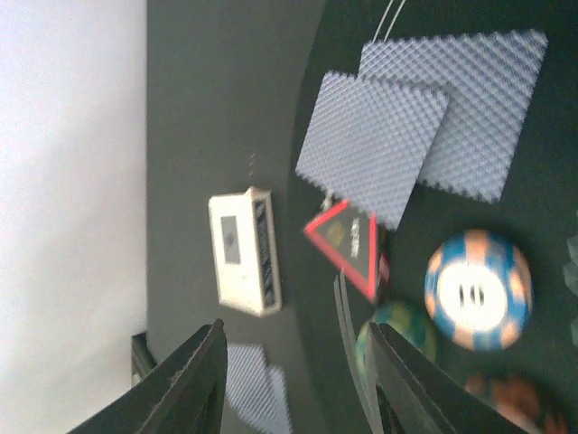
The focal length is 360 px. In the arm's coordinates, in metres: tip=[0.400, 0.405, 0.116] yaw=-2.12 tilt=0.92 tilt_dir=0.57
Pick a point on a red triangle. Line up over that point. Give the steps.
Red triangle: at (348, 240)
Going straight down, the gripper lands at: (446, 283)
Error right in the picture ≈ -0.058 m
Error up in the picture ≈ 0.012 m
Picture right, in the arm's axes = (cos(yaw), sin(yaw)) = (cos(-2.12), sin(-2.12)) = (-0.522, -0.853)
Picture up, in the arm's axes = (-sin(yaw), cos(yaw)) = (0.853, -0.522)
Move = error right × picture right + error up × picture up = -0.058 × (-0.522, -0.853) + 0.012 × (0.853, -0.522) = (0.041, 0.043) m
Goal = tip + move = (0.400, 0.405) + (0.041, 0.043) = (0.441, 0.448) m
Distance to move = √(0.041² + 0.043²) = 0.059 m
Lined up before moving (within 0.02 m)? 0.059 ≥ 0.02, so no
